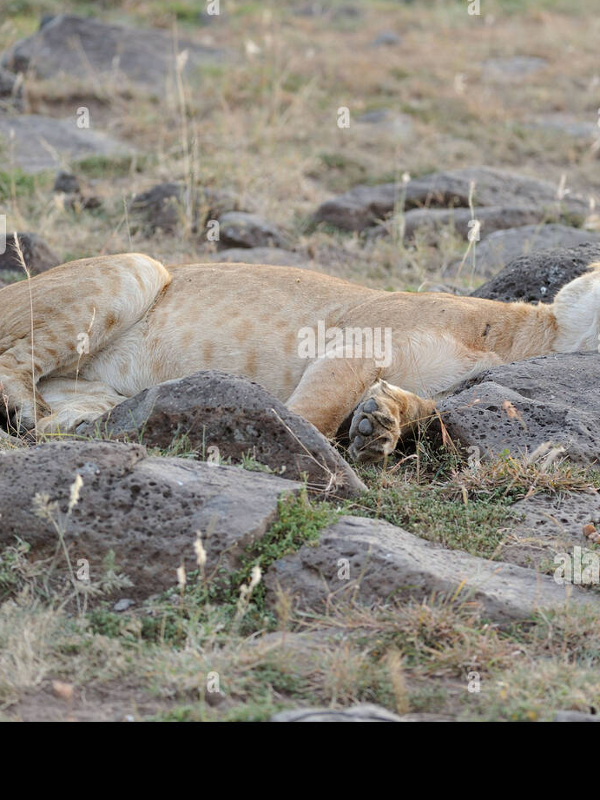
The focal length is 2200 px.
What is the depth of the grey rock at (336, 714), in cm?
580.9
